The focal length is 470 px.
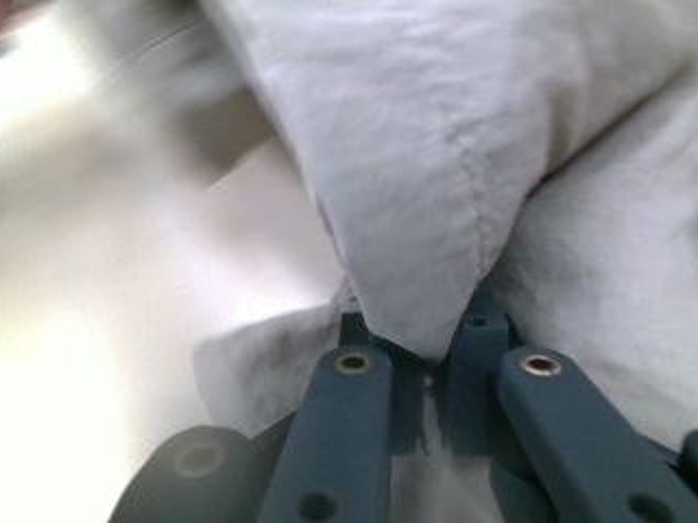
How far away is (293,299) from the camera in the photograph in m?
0.14

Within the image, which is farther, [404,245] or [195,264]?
[195,264]

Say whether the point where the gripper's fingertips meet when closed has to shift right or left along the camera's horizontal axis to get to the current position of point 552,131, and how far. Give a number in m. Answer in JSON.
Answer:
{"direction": "right", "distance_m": 0.028}

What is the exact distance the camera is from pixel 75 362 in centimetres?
17.3

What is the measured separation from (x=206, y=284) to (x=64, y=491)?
0.07m

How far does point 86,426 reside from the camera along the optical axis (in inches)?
6.17

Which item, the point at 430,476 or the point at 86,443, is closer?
the point at 430,476

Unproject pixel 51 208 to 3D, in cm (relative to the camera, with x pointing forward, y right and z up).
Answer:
(22.9, -13.9, 2.5)

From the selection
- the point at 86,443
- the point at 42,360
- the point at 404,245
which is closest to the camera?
the point at 404,245

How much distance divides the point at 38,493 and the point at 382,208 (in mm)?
147

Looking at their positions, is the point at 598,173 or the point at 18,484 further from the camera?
the point at 18,484

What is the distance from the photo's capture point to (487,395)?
0.254ft

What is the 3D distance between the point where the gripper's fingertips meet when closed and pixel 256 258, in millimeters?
67

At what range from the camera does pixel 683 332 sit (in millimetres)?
85

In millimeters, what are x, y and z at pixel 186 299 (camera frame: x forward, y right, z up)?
(163, -55, -13)

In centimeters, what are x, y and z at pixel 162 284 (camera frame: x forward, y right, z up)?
(17.2, -6.6, -0.8)

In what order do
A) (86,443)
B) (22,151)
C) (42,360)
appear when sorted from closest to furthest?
1. (86,443)
2. (42,360)
3. (22,151)

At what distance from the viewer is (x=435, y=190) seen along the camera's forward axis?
88mm

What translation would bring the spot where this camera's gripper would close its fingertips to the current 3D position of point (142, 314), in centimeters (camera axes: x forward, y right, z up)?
(5.8, -8.7, -1.0)

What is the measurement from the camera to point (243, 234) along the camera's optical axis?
0.17 meters

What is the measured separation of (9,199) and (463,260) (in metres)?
0.25

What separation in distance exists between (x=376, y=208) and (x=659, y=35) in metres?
0.08

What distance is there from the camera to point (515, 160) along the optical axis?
0.311 ft

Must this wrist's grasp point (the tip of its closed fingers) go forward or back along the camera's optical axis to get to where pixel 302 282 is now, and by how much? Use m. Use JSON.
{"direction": "forward", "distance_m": 0.026}

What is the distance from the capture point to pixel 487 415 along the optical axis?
7.8cm

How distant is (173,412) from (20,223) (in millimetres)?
154

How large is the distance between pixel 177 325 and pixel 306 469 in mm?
119
